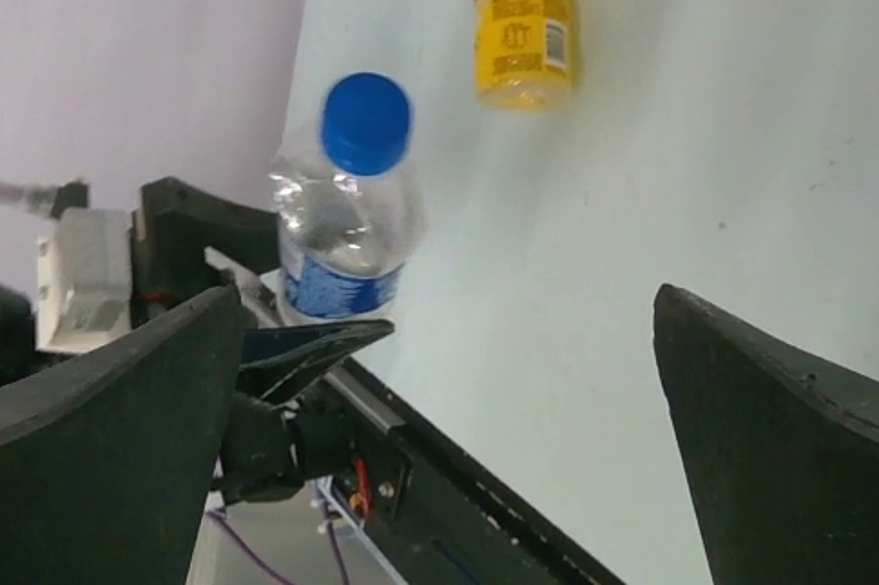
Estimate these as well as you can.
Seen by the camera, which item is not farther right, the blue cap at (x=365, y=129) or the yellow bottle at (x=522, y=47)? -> the blue cap
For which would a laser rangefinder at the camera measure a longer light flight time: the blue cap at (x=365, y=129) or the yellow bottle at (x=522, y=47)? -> the yellow bottle
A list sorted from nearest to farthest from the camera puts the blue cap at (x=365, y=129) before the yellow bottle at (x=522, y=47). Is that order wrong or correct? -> correct
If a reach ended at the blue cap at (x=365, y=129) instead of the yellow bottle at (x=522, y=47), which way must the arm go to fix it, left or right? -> right
